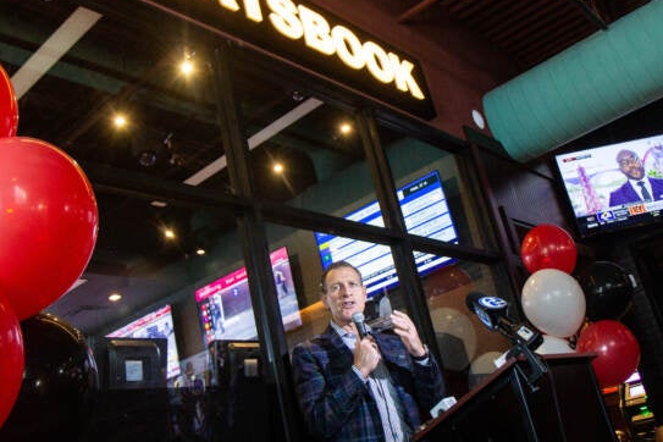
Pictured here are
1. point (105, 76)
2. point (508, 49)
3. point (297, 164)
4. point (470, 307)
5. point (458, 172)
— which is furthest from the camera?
point (508, 49)

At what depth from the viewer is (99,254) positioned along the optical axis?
2.97 m

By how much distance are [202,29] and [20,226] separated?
2413mm

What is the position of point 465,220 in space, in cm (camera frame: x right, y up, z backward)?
(102, 1, -513)

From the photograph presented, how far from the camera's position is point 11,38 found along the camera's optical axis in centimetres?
269

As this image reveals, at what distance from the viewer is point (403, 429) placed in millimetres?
2708

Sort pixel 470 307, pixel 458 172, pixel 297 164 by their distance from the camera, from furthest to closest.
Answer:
pixel 458 172, pixel 297 164, pixel 470 307

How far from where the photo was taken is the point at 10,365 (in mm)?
1096

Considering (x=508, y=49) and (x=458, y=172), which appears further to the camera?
(x=508, y=49)

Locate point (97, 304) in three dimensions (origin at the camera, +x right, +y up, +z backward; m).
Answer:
(-0.96, -0.34, -2.73)

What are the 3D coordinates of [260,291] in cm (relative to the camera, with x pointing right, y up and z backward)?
(-32, -31, -300)

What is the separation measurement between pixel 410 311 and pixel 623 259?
455 cm

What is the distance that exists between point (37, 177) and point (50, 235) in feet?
0.37

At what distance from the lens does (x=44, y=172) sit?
1257 millimetres

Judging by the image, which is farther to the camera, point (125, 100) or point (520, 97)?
point (520, 97)

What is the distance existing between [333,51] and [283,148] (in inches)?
26.8

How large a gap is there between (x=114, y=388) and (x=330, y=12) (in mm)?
2923

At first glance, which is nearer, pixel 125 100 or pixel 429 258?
pixel 125 100

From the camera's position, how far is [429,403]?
2.89 metres

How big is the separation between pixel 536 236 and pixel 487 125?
1.63 m

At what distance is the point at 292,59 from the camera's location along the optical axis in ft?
12.4

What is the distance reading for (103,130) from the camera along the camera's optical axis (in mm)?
2948

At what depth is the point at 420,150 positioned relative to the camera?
5013 mm
